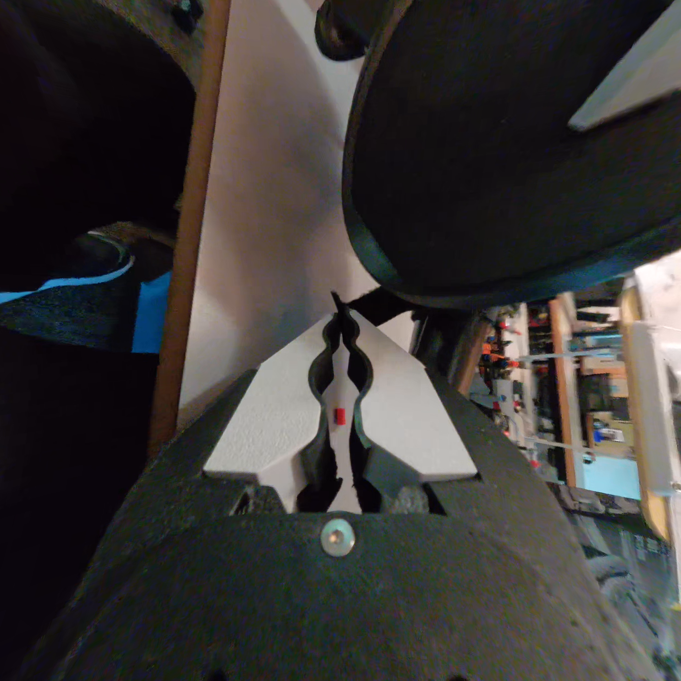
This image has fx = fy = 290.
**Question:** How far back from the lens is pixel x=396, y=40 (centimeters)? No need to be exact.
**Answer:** Estimated at 10 cm.

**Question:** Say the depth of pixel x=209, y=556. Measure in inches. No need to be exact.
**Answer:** Looks like 2 in.

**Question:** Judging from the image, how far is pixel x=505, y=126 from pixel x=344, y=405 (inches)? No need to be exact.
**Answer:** ~6 in

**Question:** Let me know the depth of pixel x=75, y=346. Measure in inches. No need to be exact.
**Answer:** Depth: 7 in.

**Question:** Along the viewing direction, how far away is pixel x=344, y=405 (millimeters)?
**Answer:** 180 mm from the camera.

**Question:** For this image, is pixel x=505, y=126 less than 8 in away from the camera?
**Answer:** Yes.

